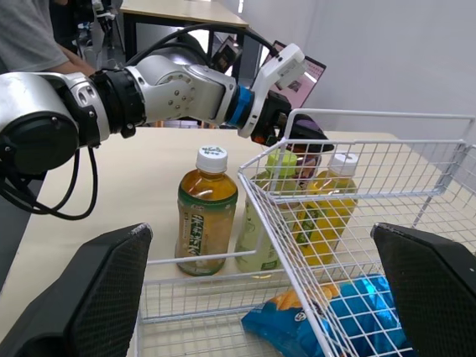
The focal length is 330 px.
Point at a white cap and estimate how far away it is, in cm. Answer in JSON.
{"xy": [212, 157], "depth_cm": 30.0}
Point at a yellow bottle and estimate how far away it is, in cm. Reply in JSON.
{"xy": [322, 222], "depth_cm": 35.0}
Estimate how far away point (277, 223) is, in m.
0.23
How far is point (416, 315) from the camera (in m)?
0.08
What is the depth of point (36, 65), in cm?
87.5
